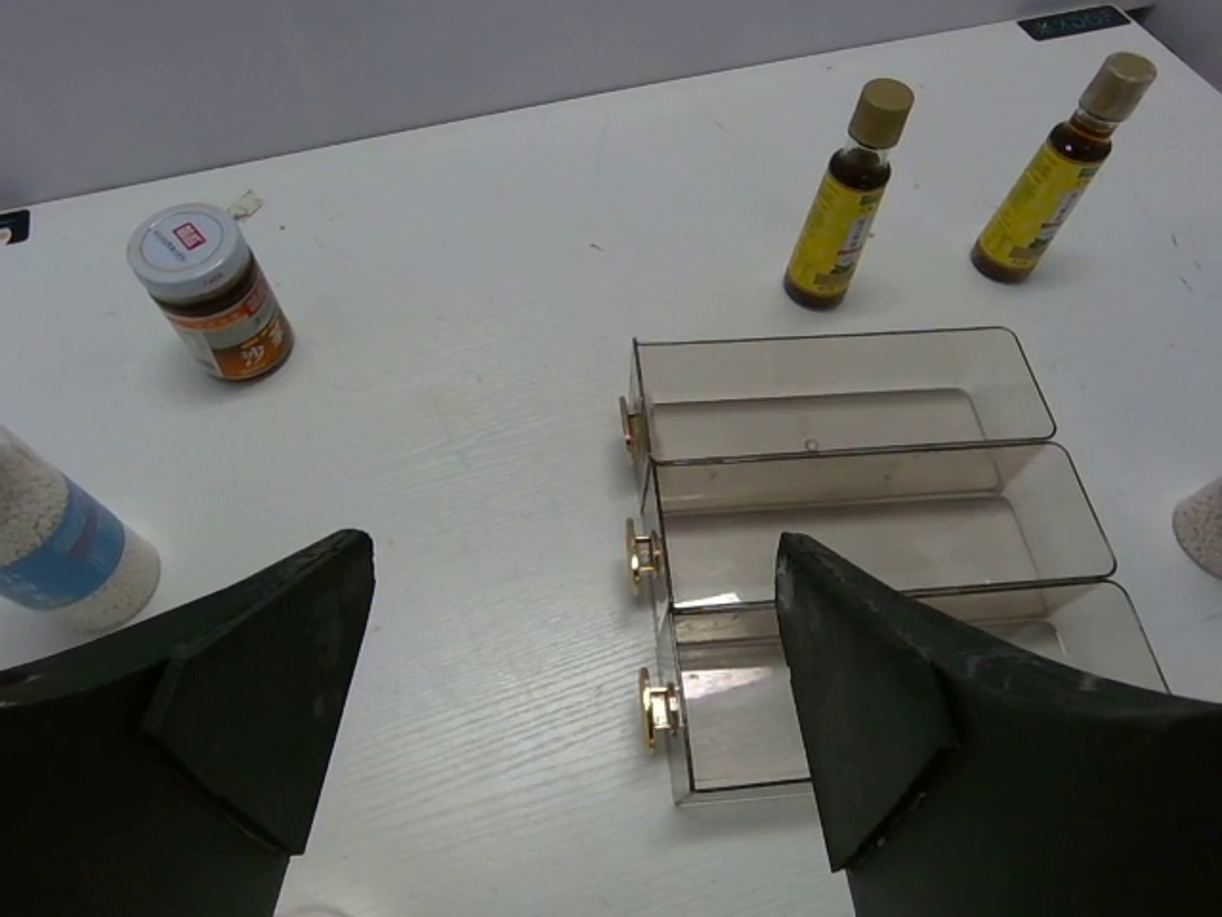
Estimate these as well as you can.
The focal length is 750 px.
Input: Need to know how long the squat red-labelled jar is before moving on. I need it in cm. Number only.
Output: 10.5
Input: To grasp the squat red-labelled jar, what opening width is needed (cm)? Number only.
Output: 5.7
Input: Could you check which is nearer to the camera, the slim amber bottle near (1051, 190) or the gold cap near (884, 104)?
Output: gold cap
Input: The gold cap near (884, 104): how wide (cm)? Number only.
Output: 2.7
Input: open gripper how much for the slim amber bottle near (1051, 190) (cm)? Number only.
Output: 3.6
